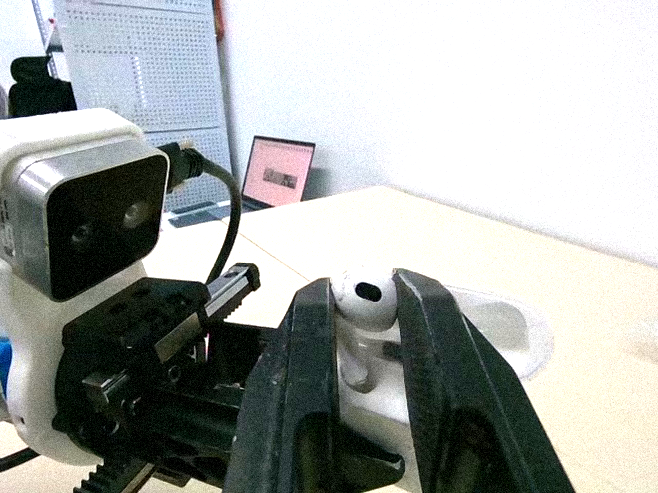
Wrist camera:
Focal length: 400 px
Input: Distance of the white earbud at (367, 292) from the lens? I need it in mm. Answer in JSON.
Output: {"value_mm": 94}
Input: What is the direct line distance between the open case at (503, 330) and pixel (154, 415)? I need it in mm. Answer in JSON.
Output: {"value_mm": 100}
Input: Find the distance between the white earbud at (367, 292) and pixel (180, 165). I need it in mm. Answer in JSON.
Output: {"value_mm": 87}
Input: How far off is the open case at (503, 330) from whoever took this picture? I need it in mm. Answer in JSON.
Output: {"value_mm": 98}
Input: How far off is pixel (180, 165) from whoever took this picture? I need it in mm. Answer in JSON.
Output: {"value_mm": 141}
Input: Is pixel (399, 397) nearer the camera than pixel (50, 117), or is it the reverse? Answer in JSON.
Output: {"value": "pixel (399, 397)"}
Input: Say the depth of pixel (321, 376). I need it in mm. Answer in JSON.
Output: {"value_mm": 63}
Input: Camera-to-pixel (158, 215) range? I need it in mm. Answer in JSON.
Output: {"value_mm": 129}
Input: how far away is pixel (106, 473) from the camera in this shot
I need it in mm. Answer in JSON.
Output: {"value_mm": 116}
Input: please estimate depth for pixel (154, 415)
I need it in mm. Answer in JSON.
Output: {"value_mm": 115}
